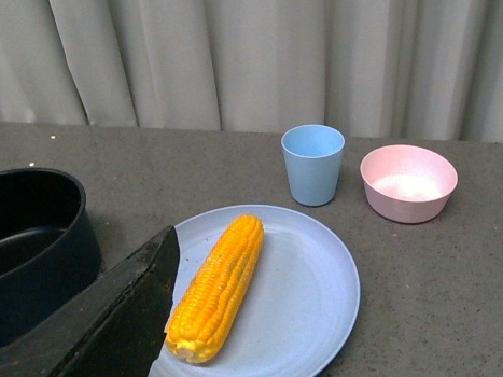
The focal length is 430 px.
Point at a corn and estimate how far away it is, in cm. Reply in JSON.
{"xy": [201, 319], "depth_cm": 34.6}
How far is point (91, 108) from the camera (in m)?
0.71
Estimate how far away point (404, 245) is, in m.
0.49
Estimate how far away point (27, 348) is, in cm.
6.5
